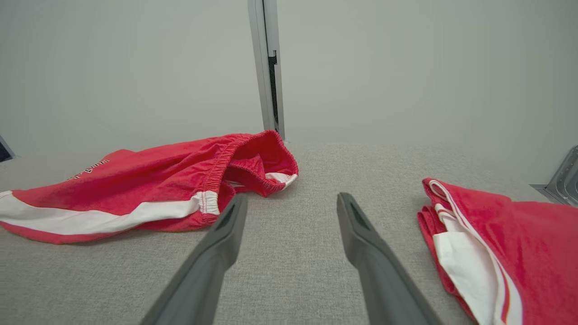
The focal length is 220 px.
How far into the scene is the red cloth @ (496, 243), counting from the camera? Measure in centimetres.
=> 17.6
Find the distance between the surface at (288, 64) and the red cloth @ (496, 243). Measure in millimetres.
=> 602
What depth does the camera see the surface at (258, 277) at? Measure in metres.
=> 0.187
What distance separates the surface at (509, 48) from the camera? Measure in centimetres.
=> 54.7
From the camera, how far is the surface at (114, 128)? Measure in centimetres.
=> 72.9
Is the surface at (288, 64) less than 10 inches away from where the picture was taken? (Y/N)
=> N.
